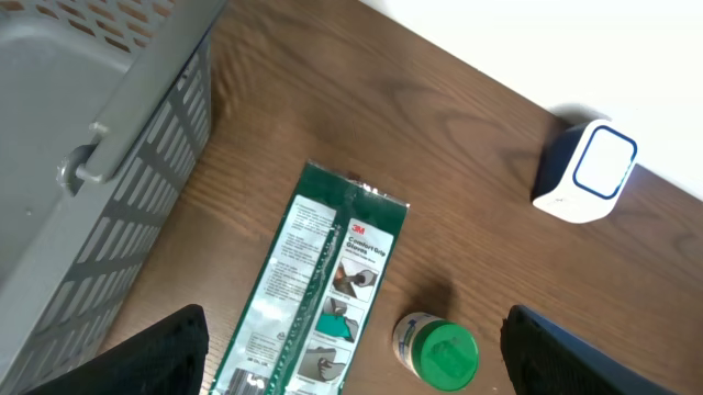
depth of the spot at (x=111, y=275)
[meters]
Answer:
0.250
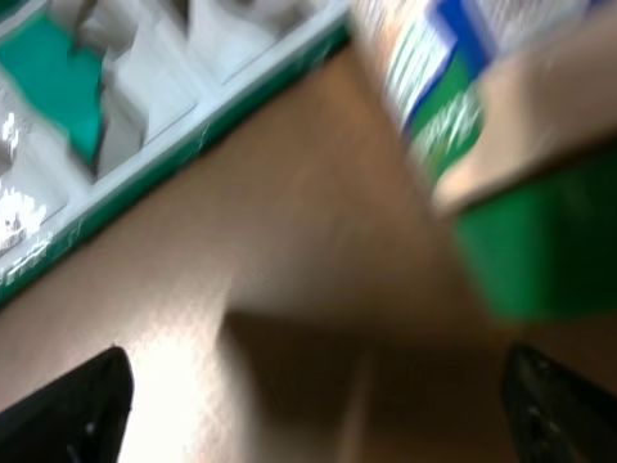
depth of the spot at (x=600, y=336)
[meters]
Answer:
0.113
